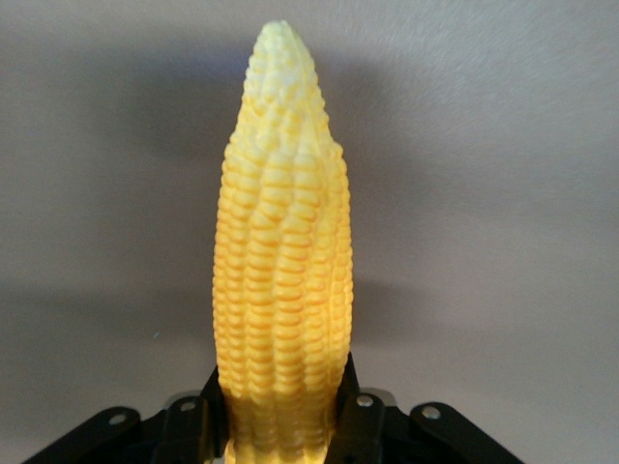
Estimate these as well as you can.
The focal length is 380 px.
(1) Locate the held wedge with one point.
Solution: held wedge not visible
(2) corn visible? Reply YES or NO.
Solution: YES
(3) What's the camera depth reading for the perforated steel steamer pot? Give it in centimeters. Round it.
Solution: no perforated steel steamer pot in view
